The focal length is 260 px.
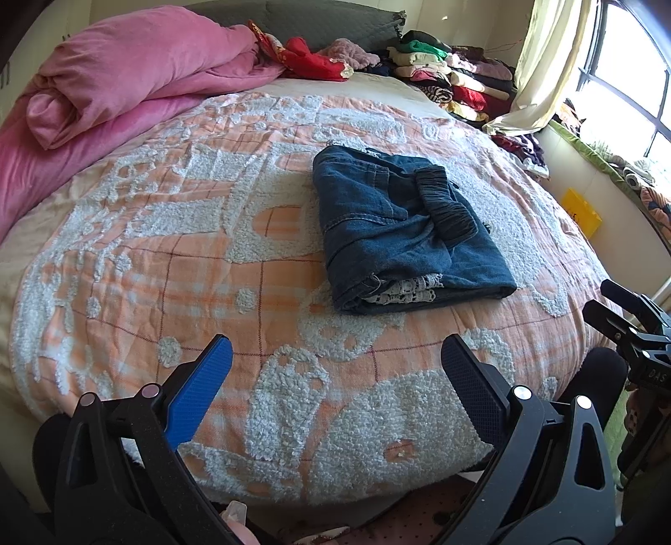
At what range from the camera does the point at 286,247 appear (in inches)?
8.42

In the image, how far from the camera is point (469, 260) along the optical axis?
0.226 m

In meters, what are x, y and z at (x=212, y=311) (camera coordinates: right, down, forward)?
(-0.088, 0.032, 0.170)

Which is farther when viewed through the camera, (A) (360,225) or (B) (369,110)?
(B) (369,110)

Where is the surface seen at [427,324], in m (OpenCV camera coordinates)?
(0.076, 0.047, 0.198)

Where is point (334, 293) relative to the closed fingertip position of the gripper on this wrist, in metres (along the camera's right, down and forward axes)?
(0.000, -0.017, 0.046)

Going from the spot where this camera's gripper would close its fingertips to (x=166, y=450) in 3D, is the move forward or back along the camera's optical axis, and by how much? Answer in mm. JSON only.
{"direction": "back", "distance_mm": 90}

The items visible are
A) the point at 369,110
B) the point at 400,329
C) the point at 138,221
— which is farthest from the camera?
the point at 369,110

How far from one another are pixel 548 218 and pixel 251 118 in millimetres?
595

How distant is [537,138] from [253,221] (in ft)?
6.604

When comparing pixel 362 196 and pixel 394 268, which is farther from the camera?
pixel 362 196

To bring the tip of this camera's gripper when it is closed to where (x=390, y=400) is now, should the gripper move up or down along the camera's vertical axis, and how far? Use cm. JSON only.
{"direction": "down", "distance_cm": 5.9}

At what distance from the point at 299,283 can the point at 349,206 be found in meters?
0.070

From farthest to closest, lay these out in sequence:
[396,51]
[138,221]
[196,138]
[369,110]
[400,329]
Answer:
1. [396,51]
2. [369,110]
3. [196,138]
4. [138,221]
5. [400,329]

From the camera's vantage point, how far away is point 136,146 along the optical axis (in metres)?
0.340

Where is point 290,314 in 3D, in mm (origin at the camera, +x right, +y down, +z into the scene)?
(-31, 34, 181)

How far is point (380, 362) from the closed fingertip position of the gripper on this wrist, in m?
0.065

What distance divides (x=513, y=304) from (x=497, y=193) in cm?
25.5

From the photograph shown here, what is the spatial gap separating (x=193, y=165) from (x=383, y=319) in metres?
0.295

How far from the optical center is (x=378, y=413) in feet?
0.512

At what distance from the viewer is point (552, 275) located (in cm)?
26.5

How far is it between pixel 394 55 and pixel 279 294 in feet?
6.684

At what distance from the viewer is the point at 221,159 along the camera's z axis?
29.9cm

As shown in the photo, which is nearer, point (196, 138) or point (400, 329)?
point (400, 329)

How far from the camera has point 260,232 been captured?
0.224 m

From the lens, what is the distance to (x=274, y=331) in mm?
172

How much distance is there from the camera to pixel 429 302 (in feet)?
0.664
